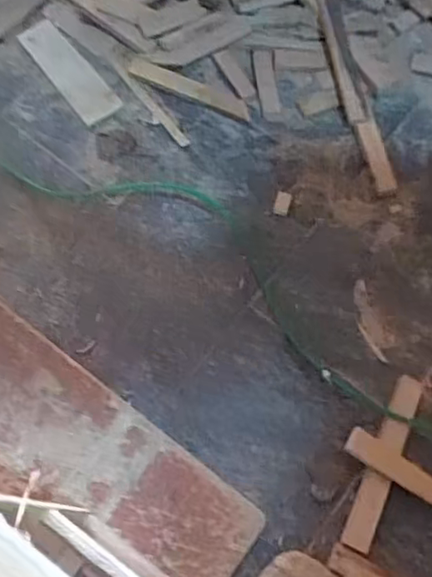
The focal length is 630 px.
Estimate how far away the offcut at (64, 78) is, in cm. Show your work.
Edges: (31, 26), (107, 117)
Real size ≈ 23.3 cm
Size in the image = sqrt((107 - 31)^2 + (117 - 26)^2) = 119 px
Depth = focal length * real size / size in the image = 630 * 23.3 / 119 = 123.4 cm
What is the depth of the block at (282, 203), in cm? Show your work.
Edges: (286, 191), (278, 215)
Real size ≈ 4.4 cm
Size in the image = sqrt((286 - 278)^2 + (215 - 191)^2) = 25 px
Depth = focal length * real size / size in the image = 630 * 4.4 / 25 = 110.9 cm
